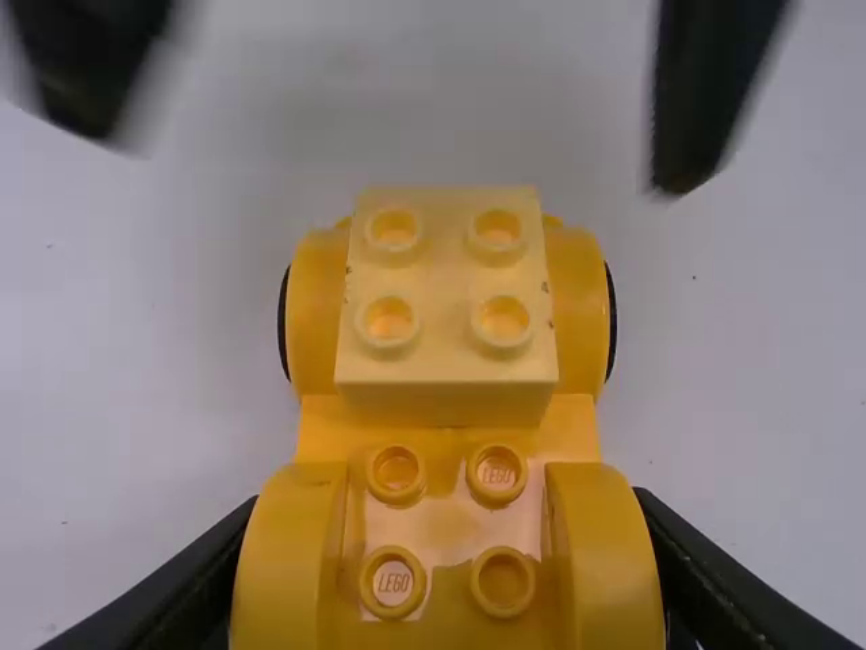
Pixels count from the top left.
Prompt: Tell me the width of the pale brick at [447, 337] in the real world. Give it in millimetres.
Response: The pale brick at [447, 337] has a width of 31 millimetres.

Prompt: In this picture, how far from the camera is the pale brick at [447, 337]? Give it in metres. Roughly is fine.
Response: Measured from the camera, the pale brick at [447, 337] is 0.08 metres away.

